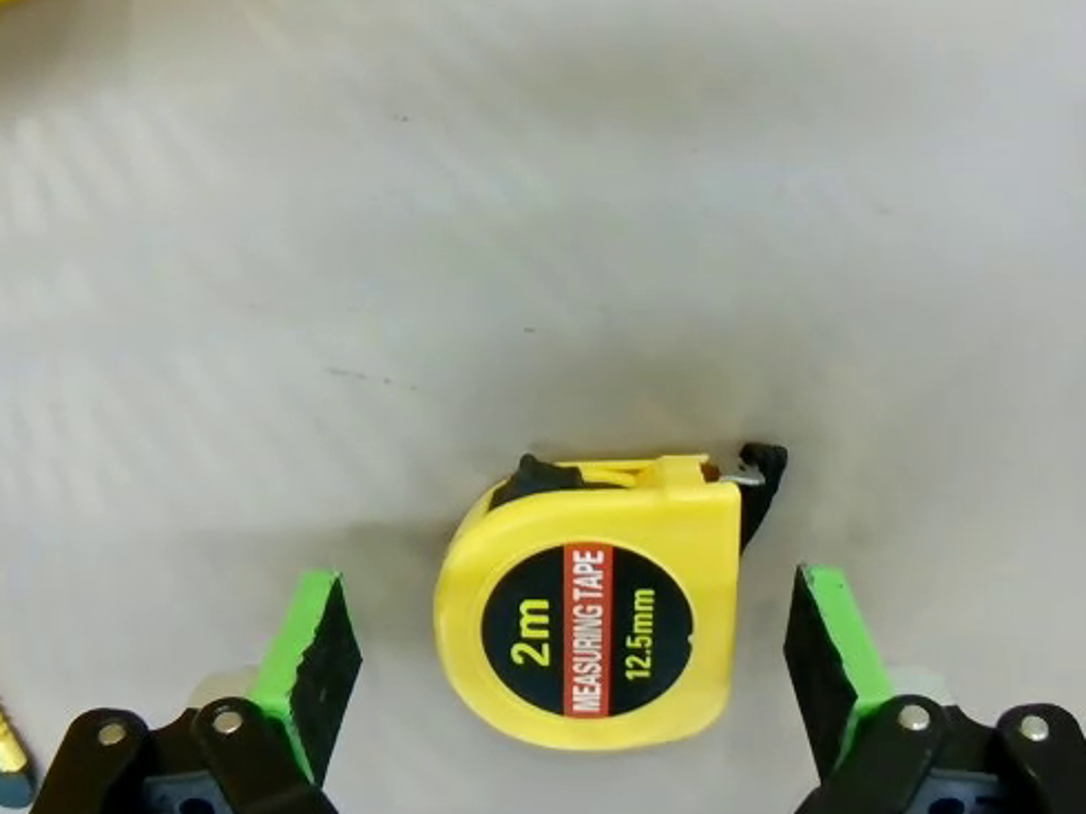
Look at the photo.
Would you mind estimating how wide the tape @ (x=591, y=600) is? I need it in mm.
56mm
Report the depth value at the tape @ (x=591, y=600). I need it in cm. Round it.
14cm
